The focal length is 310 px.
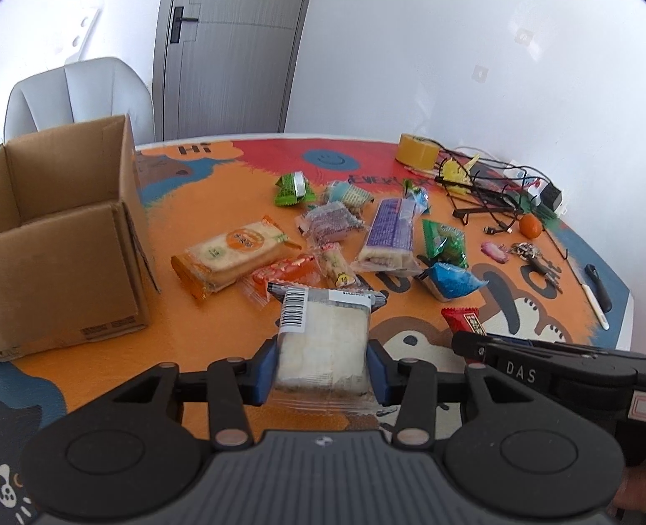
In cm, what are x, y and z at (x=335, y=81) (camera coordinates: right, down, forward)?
(6.3, -89.3, 134.0)

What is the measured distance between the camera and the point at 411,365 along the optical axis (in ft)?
0.330

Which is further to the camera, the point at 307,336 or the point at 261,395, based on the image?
the point at 307,336

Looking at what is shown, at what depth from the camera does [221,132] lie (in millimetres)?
1764

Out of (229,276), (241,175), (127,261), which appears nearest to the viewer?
(127,261)

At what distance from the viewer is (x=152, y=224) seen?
0.887ft

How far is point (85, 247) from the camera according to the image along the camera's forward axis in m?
0.120

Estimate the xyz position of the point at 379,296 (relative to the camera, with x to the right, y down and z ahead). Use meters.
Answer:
(0.031, 0.019, 0.169)

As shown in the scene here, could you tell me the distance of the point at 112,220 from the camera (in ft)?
0.401

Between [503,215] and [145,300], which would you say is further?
[503,215]

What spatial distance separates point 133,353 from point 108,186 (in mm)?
202

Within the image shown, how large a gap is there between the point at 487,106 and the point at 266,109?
1.464 metres

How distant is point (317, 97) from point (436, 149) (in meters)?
1.227

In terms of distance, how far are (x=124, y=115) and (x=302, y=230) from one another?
0.219 meters

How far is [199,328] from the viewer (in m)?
0.195

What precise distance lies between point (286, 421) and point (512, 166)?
28.44 inches

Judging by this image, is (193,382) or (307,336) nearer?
(193,382)

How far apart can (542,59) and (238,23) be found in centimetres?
156.2

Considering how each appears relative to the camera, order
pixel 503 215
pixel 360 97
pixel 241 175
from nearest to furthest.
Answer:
pixel 241 175, pixel 503 215, pixel 360 97

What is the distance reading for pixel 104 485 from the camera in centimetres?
3.5

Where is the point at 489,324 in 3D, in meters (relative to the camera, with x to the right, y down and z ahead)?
(0.155, 0.057, 0.255)

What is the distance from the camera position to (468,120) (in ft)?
2.616

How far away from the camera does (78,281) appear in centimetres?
12.8
